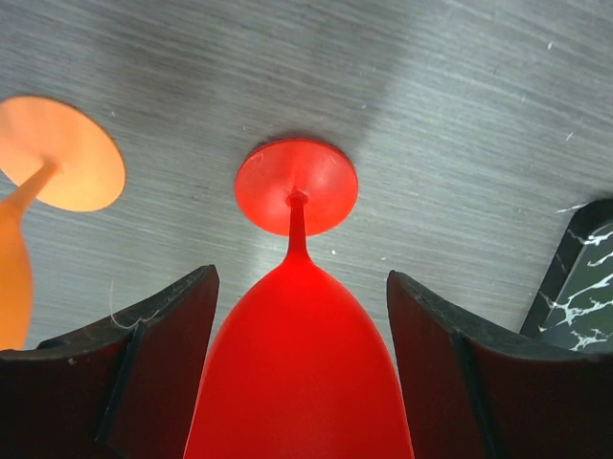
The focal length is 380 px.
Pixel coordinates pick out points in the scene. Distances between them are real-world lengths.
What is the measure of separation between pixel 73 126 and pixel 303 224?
136mm

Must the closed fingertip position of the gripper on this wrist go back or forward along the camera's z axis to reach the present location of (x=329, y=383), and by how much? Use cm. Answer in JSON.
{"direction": "back", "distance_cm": 4.2}

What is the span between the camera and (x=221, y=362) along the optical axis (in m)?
0.117

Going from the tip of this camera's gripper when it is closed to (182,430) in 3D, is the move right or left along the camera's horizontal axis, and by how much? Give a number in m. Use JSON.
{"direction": "left", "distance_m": 0.034}

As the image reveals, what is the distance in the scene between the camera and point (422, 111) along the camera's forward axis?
19.7cm

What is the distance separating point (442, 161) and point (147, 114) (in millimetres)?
166

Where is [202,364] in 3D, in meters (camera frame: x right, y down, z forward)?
(-0.036, 0.047, 0.130)

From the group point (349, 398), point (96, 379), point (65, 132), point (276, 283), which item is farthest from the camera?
point (65, 132)

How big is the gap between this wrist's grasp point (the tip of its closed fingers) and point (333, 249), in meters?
0.117

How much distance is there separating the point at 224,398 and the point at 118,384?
0.042m

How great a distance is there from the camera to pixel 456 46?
0.575 feet

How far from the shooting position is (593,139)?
0.206 metres

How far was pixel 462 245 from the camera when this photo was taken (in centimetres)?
26.0

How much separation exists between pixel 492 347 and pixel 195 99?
0.178m

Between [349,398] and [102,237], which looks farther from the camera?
[102,237]

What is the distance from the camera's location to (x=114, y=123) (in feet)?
0.665

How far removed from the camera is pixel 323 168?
21.3 cm

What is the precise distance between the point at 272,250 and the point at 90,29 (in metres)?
0.161

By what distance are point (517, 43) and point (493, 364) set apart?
169 mm

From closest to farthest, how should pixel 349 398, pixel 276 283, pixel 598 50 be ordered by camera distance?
1. pixel 349 398
2. pixel 276 283
3. pixel 598 50

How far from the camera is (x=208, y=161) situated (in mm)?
218

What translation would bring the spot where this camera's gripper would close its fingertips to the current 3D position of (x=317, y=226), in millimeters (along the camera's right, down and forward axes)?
(9, -20, 89)

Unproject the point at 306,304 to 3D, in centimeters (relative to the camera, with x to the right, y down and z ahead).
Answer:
(0.0, 2.5, 12.8)

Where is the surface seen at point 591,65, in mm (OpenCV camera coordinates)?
(138, -81, 180)

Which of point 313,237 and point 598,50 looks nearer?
point 598,50

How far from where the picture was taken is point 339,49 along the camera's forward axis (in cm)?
17.7

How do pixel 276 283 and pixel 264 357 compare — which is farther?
pixel 276 283
